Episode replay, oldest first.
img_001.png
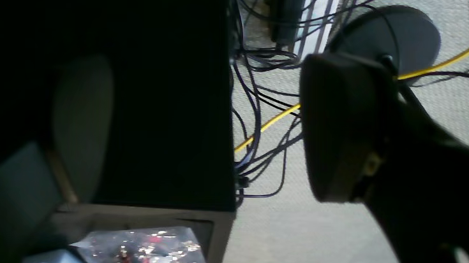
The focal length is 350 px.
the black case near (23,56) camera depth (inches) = 13.4
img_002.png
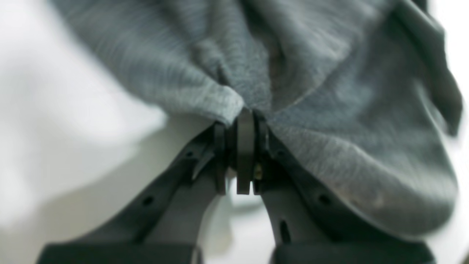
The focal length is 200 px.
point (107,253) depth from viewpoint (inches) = 1.6
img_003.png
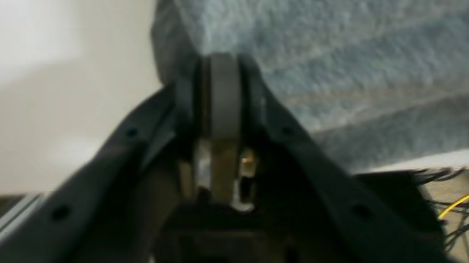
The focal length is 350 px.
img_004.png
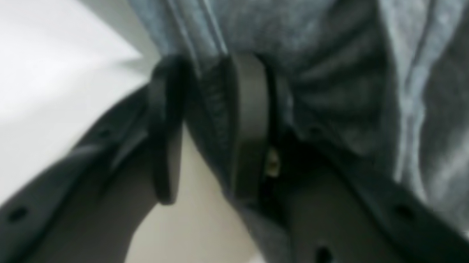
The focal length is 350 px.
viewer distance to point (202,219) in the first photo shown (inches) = 10.4
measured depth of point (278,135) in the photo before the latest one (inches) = 3.4
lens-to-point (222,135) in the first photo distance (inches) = 11.8
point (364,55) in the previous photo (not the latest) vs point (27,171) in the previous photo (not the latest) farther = point (27,171) in the previous photo (not the latest)
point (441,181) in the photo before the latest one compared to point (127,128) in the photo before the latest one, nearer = point (127,128) in the photo before the latest one
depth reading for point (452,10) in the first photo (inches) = 26.2
